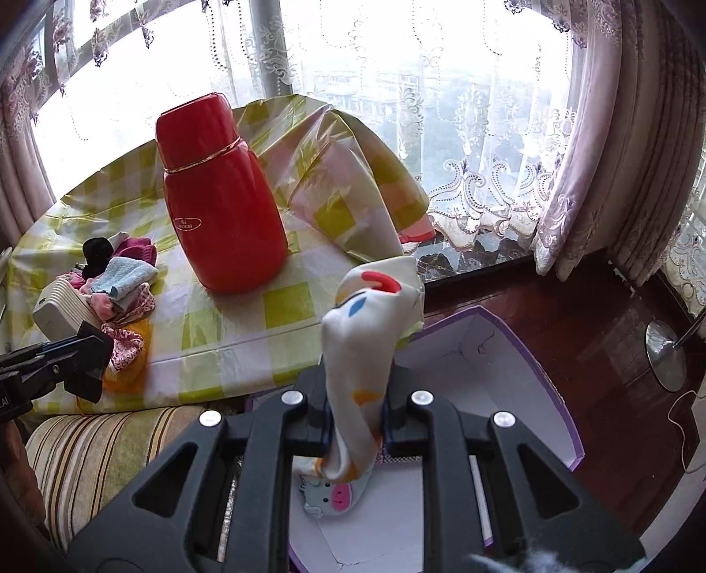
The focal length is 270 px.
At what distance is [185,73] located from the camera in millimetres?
447

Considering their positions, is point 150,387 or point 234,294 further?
point 234,294

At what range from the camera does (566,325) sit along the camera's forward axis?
0.929 m

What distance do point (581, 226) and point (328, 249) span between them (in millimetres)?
961

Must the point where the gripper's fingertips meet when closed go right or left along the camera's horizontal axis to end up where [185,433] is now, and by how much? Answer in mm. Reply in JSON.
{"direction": "left", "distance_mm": 49}

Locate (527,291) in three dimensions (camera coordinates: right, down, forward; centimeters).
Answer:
(78.4, 7.8, 107.4)

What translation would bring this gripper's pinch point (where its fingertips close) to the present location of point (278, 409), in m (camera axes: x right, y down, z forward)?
(-0.025, 0.004, -0.057)

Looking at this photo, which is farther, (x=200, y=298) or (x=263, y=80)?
(x=263, y=80)

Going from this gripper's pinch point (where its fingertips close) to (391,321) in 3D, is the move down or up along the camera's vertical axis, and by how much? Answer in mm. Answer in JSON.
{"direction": "up", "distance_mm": 21}

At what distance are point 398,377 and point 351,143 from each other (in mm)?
325

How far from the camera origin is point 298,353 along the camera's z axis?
258mm

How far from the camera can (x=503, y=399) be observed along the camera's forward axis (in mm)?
307

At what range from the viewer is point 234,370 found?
24.6 centimetres

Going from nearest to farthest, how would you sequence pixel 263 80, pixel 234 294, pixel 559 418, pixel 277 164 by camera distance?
pixel 559 418 < pixel 234 294 < pixel 277 164 < pixel 263 80

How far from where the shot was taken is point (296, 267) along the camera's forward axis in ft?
1.130

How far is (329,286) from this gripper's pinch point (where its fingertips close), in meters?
0.191

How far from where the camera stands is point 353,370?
0.252 ft

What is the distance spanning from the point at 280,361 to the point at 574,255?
1.125m

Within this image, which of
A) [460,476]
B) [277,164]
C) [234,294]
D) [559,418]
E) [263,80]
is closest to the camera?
[460,476]

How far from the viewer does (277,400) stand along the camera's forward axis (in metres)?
0.077

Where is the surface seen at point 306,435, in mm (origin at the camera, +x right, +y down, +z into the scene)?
(-15, 47, 68)

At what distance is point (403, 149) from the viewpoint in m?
0.726

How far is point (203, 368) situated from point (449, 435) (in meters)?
0.272

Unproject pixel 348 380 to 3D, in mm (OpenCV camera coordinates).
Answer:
(-2, 32, 76)

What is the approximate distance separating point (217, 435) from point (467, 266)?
3.748 feet

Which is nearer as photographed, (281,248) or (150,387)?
(150,387)

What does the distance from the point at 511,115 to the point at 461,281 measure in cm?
73.8
